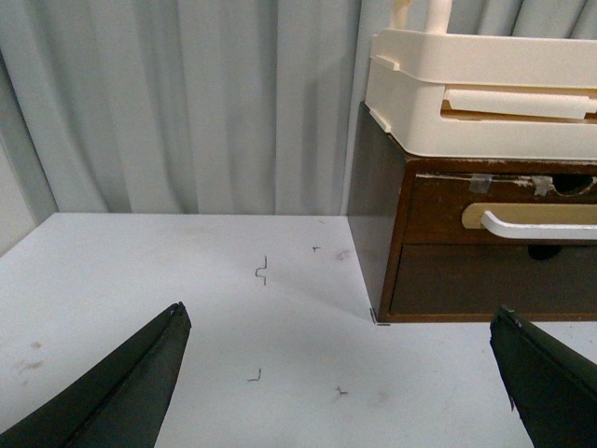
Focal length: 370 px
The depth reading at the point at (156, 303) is 48.8 cm.
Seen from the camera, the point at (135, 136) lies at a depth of 60.5 cm.
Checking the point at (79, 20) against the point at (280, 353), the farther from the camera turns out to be the point at (79, 20).
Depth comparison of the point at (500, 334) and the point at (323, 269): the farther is the point at (323, 269).
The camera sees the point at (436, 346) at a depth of 42.7 cm.
